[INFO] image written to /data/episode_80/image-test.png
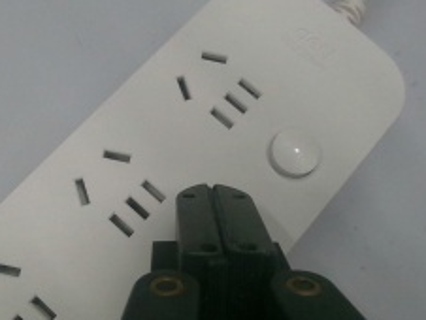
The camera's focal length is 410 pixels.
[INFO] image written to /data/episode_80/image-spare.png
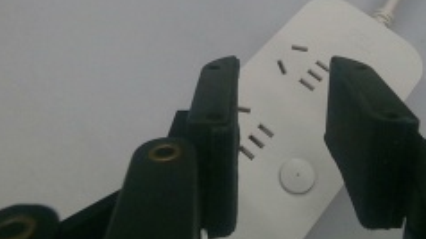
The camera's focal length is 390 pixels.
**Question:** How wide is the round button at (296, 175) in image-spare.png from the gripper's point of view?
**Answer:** 1.4 centimetres

